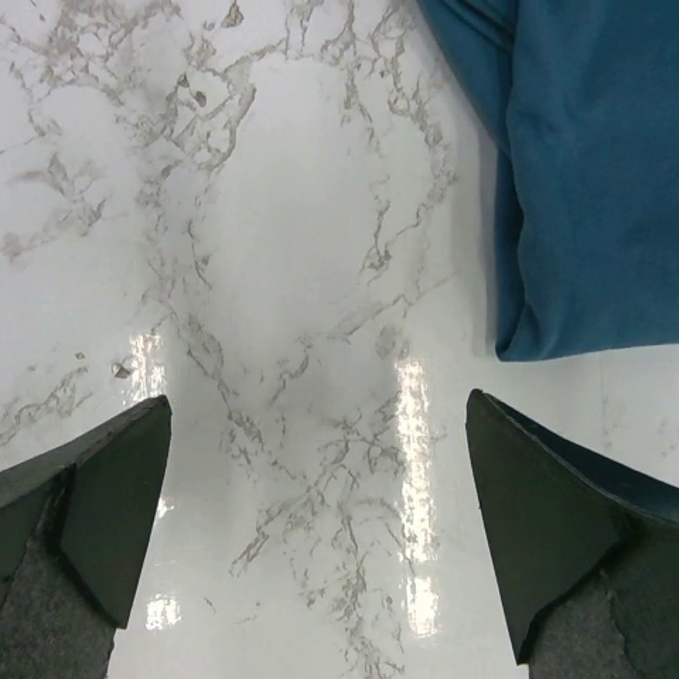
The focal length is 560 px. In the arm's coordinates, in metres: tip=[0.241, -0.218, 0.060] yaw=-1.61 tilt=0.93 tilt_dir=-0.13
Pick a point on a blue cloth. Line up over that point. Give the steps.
Blue cloth: at (620, 106)
Where the gripper would land: (301, 400)
Offset right in the image ≈ 0.102 m
Offset up in the image ≈ 0.096 m
Image right, in the arm's axes = (cos(yaw), sin(yaw)) = (cos(-1.61), sin(-1.61)) = (-0.039, -0.999)
Image up, in the arm's axes = (-sin(yaw), cos(yaw)) = (0.999, -0.039)
Move = offset right * image right + offset up * image up = 0.102 * (-0.039, -0.999) + 0.096 * (0.999, -0.039) = (0.092, -0.106) m
Target = tip + move = (0.241, -0.218) + (0.092, -0.106) = (0.333, -0.324) m
Length of the move = sqrt(0.092^2 + (-0.106)^2) = 0.140 m
Lined up before moving (within 0.02 m)? 0.140 >= 0.02, so no
